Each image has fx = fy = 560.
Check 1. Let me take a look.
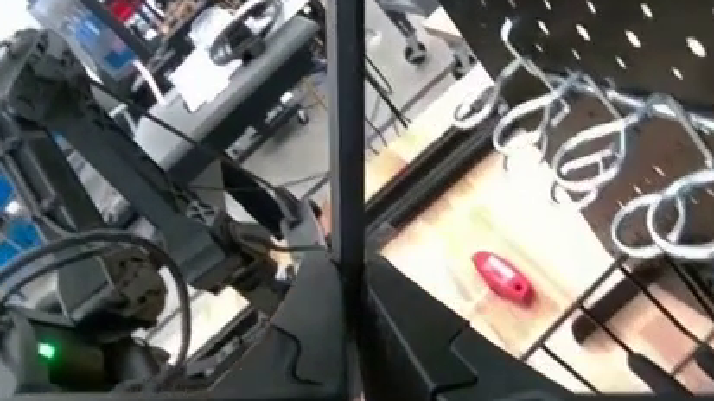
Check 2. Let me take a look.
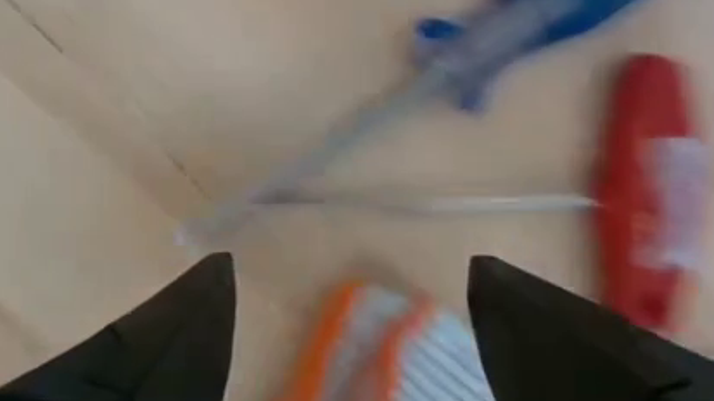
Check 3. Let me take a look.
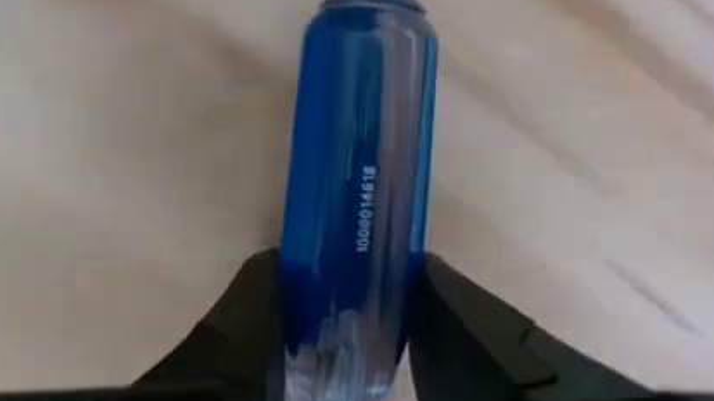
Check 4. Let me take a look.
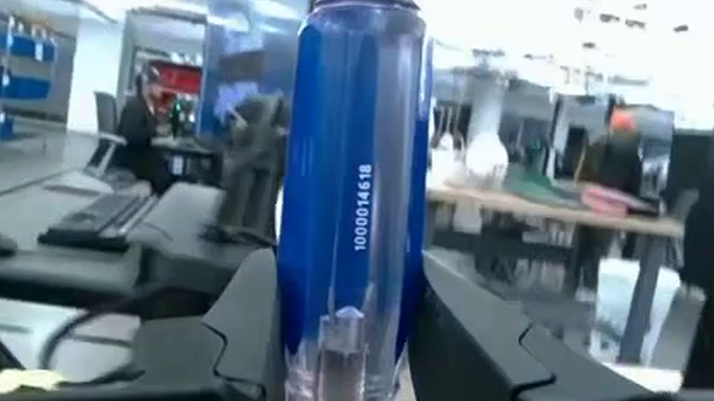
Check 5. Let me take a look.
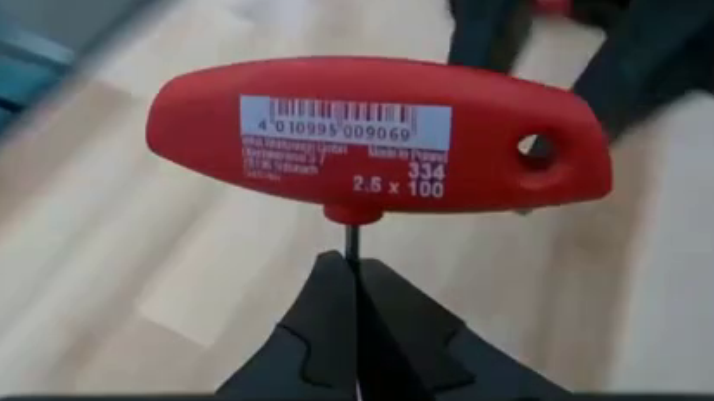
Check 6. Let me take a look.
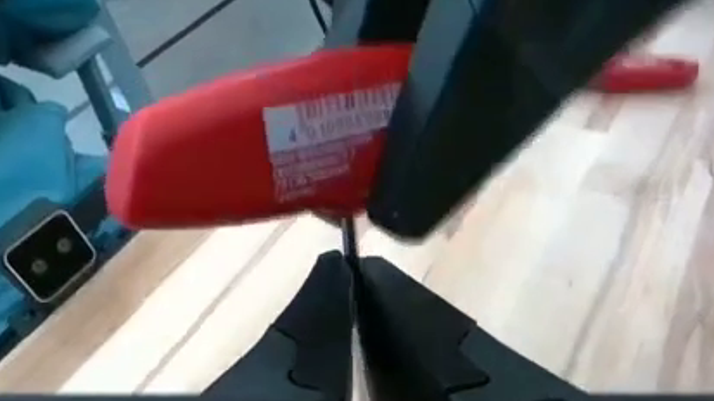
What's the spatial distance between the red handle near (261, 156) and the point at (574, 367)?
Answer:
19.8 cm
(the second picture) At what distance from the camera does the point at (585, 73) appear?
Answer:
16.9 cm
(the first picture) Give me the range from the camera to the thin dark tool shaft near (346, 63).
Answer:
8.6 cm
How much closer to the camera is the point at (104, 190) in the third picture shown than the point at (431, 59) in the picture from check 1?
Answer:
270.1 cm
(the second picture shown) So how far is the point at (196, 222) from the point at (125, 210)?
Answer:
1.9 cm
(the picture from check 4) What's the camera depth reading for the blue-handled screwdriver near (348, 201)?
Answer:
8.4 cm
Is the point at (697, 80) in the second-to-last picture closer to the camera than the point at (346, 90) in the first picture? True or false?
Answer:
false
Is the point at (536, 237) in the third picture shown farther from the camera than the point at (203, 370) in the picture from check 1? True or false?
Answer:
false
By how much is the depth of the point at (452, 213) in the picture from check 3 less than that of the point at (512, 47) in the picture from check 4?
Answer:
404.2 cm
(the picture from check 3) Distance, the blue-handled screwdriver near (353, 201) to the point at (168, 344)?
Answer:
5.5 cm
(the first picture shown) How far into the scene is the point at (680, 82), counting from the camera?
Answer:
19.6 cm
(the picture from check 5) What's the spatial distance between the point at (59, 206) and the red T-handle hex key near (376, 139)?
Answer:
23.7 cm
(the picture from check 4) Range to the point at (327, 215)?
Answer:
8.5 cm
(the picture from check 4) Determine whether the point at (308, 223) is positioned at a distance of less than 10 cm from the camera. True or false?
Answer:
true
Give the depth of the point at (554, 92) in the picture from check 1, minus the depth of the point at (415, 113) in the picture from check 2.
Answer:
10.8 cm
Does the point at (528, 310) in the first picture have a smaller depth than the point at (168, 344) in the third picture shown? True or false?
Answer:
false
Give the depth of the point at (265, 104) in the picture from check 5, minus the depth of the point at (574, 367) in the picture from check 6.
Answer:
-15.0 cm
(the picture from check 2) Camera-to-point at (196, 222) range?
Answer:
14.6 cm
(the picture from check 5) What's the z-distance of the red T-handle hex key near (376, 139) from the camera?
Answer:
8.7 cm
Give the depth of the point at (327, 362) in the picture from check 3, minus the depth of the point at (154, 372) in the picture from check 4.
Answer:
2.9 cm
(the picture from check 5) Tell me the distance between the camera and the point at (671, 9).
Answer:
13.8 cm
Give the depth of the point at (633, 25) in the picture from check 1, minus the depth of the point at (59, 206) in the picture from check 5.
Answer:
-7.6 cm
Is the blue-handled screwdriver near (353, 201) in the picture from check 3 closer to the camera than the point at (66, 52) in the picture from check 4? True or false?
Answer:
true
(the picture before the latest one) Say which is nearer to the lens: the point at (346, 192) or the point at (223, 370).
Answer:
the point at (346, 192)
